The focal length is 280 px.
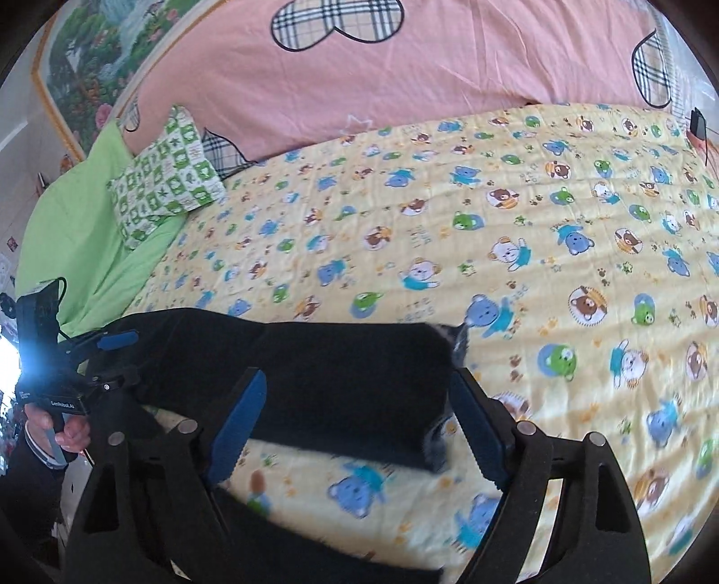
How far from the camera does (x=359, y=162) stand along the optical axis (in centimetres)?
36.0

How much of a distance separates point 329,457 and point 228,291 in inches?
10.21

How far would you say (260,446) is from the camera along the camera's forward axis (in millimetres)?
181

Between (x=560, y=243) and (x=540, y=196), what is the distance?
0.205 ft

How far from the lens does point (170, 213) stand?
0.503 meters

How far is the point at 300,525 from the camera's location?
0.130 metres

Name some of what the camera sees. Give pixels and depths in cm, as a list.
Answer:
- pink duvet [405,68]: 31.4 cm
- bedspread [539,225]: 19.8 cm
- green checked pillow [166,175]: 44.7 cm

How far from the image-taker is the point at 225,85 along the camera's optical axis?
13.93 inches

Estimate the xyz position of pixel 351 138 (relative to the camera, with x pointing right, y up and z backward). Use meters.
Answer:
(-0.010, 0.260, -0.402)

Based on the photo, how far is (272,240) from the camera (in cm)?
35.1

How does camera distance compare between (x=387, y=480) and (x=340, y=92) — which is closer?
(x=387, y=480)

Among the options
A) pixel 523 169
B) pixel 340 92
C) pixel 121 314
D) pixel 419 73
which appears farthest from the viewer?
pixel 121 314

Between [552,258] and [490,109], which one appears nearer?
[552,258]

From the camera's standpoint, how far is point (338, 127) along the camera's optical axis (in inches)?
16.15

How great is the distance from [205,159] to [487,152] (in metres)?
0.535

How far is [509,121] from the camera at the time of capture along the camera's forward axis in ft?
0.965

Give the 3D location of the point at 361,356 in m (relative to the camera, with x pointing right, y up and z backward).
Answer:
(0.003, -0.040, -0.182)

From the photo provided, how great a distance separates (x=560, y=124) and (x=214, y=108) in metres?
0.599
